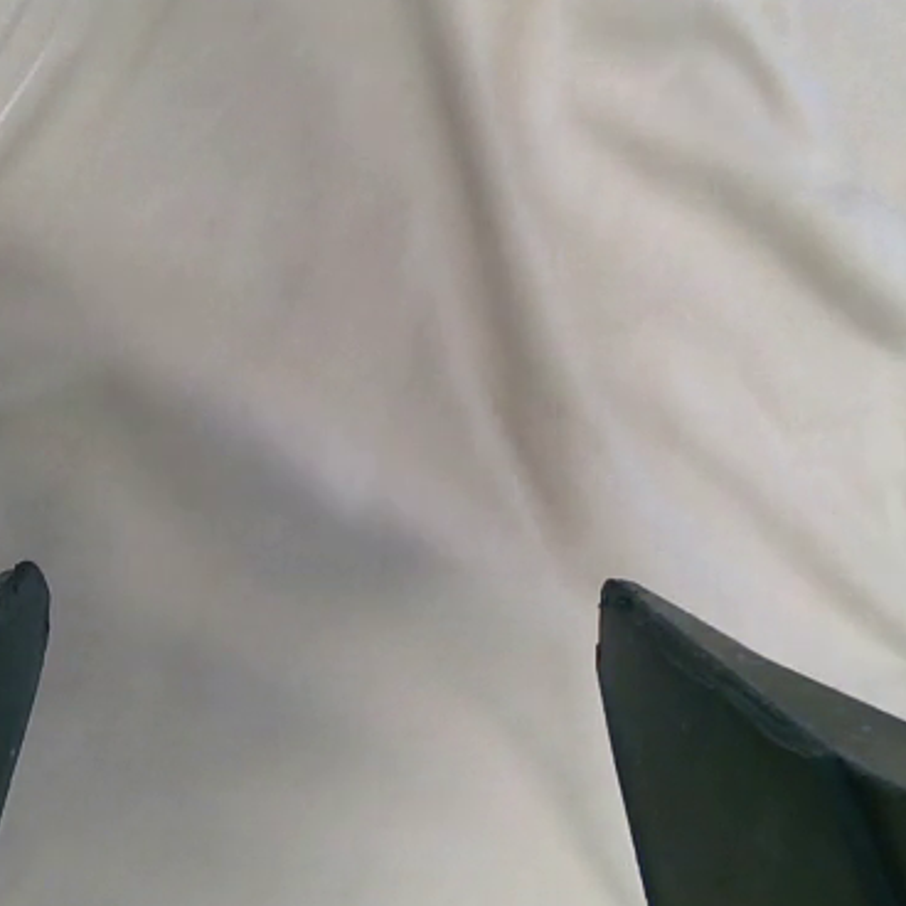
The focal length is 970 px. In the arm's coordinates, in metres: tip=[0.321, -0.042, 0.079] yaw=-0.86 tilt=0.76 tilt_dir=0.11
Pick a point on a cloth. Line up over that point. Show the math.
Cloth: at (355, 272)
Spot straight below the gripper: (178, 485)
Gap right in the image: about 0.042 m
Gap up in the image: about 0.044 m
Image right, in the arm's axes = (cos(yaw), sin(yaw)) = (cos(-0.86), sin(-0.86)) = (0.652, -0.758)
Image up, in the arm's axes = (-sin(yaw), cos(yaw)) = (0.758, 0.652)
Move = gap right * image right + gap up * image up = 0.042 * (0.652, -0.758) + 0.044 * (0.758, 0.652) = (0.061, -0.003) m
Goal = tip + move = (0.321, -0.042) + (0.061, -0.003) = (0.382, -0.045) m
Length of the move = sqrt(0.061^2 + (-0.003)^2) = 0.061 m
Lined up before moving (within 0.02 m)? 0.061 >= 0.02, so no
